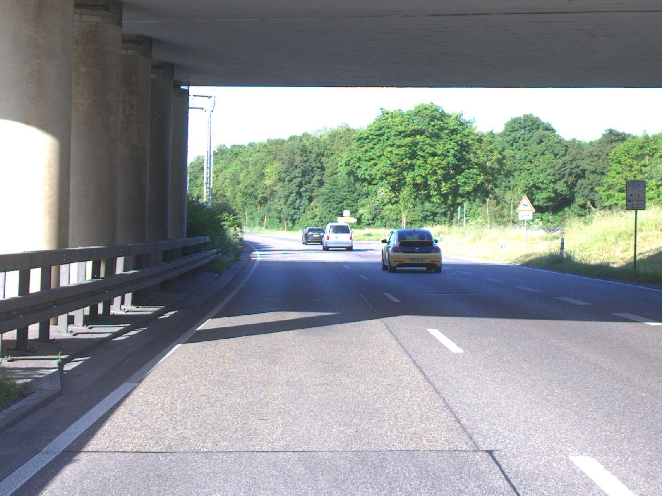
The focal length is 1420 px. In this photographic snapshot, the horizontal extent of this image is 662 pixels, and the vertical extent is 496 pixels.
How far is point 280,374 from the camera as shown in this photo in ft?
49.7

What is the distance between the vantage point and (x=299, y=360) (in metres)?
16.7

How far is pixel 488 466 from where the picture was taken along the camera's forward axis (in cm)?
925

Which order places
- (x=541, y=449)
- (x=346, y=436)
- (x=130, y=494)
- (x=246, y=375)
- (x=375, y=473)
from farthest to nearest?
(x=246, y=375), (x=346, y=436), (x=541, y=449), (x=375, y=473), (x=130, y=494)

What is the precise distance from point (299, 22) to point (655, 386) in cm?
1469

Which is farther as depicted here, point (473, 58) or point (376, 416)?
point (473, 58)

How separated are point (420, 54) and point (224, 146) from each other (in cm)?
4292

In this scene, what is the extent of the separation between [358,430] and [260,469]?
1990mm

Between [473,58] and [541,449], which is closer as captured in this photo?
[541,449]

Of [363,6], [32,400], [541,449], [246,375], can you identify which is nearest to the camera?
[541,449]

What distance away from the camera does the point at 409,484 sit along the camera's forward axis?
864 cm

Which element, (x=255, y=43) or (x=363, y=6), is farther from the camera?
(x=255, y=43)

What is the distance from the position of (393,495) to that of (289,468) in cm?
117

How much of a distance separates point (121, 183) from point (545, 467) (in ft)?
55.9

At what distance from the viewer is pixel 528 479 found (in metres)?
8.76

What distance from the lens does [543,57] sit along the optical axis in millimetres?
30974

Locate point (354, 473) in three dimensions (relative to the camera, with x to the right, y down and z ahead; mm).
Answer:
(149, 1426, 9016)

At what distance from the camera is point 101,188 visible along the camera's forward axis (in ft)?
82.6

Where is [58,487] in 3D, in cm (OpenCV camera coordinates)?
(-163, 142, 847)

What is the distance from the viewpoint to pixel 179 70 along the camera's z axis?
118 feet

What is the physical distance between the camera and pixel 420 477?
28.8 feet

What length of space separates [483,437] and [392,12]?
15.5 metres

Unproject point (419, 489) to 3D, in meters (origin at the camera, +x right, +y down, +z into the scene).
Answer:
(0.54, 1.45, 8.55)
